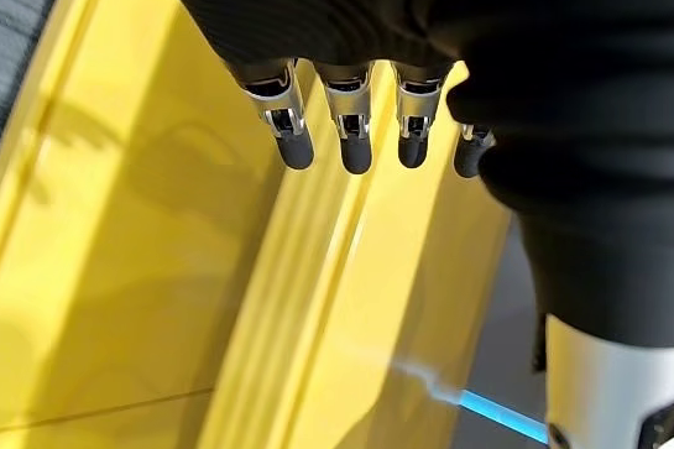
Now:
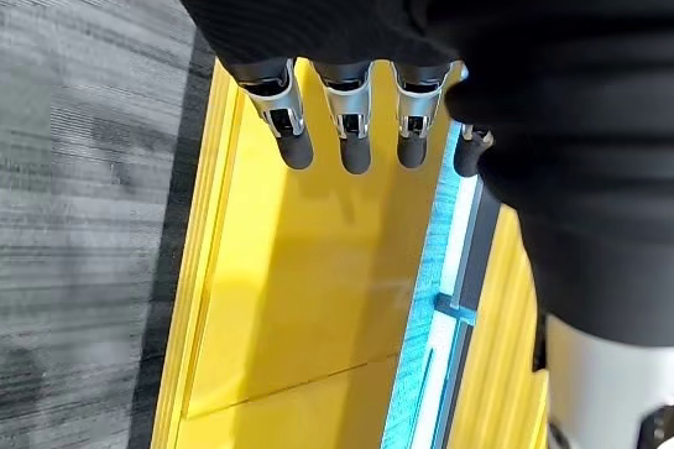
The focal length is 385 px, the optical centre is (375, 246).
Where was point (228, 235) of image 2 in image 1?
[28, 219]
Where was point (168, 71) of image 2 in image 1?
[4, 34]
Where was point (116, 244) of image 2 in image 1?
out of view
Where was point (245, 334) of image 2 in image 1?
[42, 340]
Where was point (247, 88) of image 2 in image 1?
on the gripper
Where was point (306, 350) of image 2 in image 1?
[132, 367]
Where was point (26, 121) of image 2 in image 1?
out of view
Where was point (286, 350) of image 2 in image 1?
[102, 365]
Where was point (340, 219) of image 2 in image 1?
[193, 223]
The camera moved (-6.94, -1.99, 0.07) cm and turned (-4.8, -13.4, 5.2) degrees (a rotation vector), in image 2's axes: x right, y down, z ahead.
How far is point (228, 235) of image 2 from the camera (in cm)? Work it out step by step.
Same point in image 1: (28, 219)
Lens distortion: small
Corrected for the turn = (28, 219) rotated by (4.8, 13.4, -5.2) degrees = (161, 216)
Shift in x = 161 - 228 = -67 px
Pixels from centre = 161 - 375 = -214 px
Depth = (focal length * move right - pixels from centre * move ahead) / shift = (385 * (-6.94) - (-214) * 0.07) / (-67) = (-2671.9 - (-14.98)) / (-67) = -2656.92 / (-67) = 39.7 cm
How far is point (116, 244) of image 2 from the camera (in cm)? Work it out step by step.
Same point in image 1: out of view, so can't triangulate
Depth by eye ~ 51.4 cm
